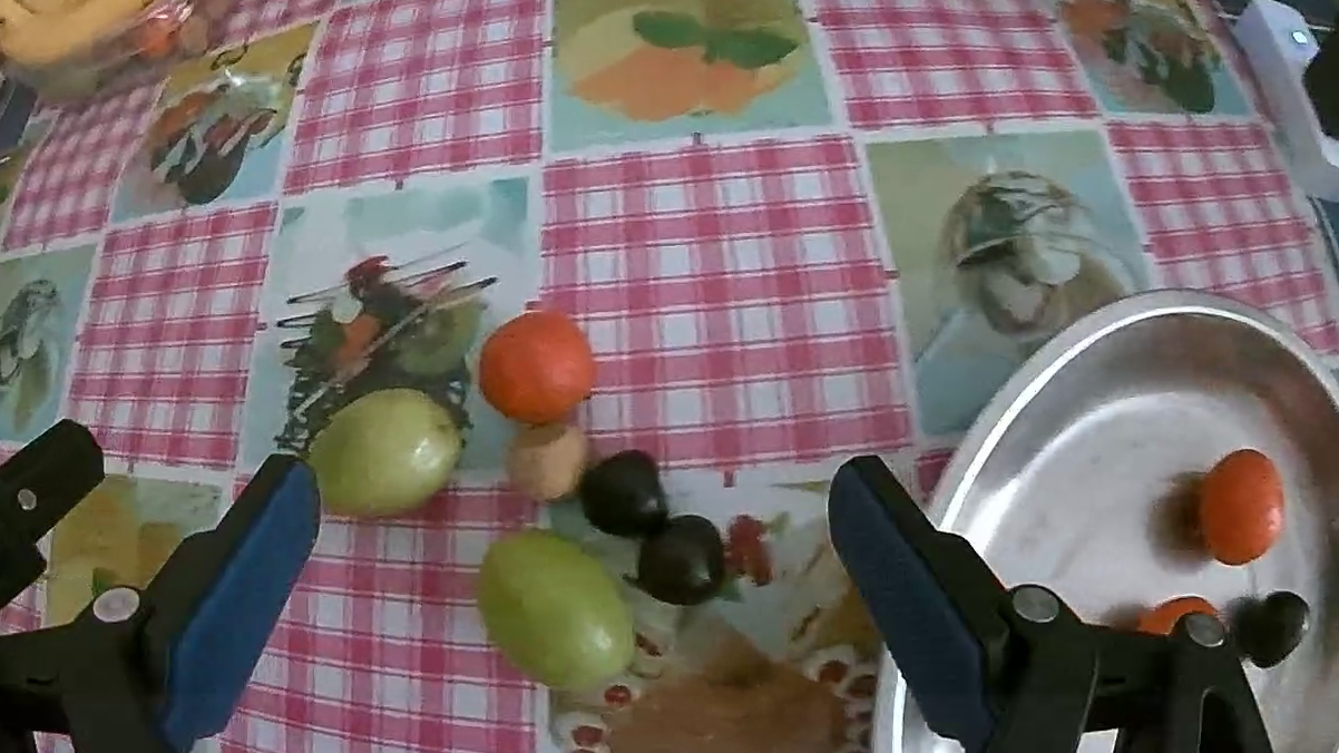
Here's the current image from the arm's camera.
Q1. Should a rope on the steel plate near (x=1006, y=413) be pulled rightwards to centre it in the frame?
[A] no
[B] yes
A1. [A] no

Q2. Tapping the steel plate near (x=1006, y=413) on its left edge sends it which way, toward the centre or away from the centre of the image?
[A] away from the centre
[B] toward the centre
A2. [A] away from the centre

